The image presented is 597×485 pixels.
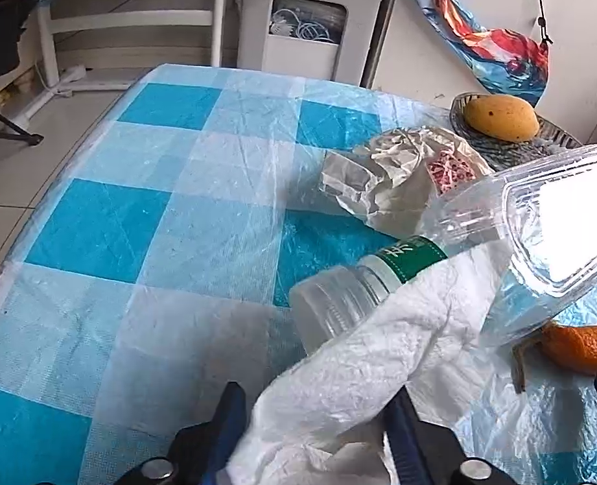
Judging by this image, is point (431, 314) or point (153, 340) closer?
point (431, 314)

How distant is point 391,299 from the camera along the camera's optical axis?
9.0 cm

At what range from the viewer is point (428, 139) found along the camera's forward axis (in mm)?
195

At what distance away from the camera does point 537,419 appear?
12.8 cm

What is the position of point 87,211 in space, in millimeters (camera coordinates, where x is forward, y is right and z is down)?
(168, -98, -17)

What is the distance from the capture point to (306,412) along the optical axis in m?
0.087

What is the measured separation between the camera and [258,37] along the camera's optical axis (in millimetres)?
993

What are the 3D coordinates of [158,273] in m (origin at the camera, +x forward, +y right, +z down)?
(0.151, -0.055, 0.011)

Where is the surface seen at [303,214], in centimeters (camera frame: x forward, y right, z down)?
(18.6, 0.2, -1.3)

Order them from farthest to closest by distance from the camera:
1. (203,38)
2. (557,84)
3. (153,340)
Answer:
(203,38) → (557,84) → (153,340)

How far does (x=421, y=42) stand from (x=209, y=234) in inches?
40.82

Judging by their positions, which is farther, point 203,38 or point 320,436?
point 203,38

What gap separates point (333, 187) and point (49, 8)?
1.331 meters

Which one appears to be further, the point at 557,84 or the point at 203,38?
the point at 203,38

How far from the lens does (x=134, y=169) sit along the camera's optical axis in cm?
19.2

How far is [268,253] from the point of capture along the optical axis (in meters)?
0.166

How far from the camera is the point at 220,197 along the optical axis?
0.186m

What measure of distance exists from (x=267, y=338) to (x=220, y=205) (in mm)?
71

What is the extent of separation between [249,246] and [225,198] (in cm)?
3.3

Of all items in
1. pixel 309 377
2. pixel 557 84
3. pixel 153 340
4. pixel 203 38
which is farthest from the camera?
pixel 203 38

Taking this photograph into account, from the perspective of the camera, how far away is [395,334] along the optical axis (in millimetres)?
91

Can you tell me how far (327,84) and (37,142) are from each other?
0.994 metres

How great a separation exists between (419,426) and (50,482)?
4.37 inches
